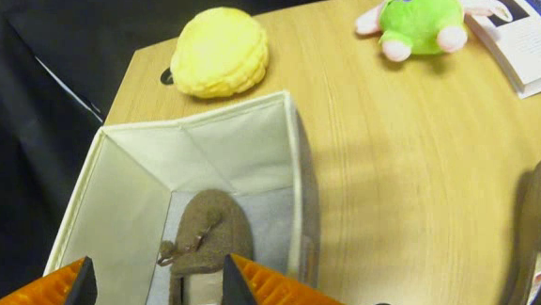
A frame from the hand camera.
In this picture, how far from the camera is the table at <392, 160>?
14.2 in

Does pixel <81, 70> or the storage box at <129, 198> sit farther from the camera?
pixel <81, 70>

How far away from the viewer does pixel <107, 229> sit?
10.1 in

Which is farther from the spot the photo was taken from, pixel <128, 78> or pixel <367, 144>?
pixel <128, 78>

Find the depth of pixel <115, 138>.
10.4 in

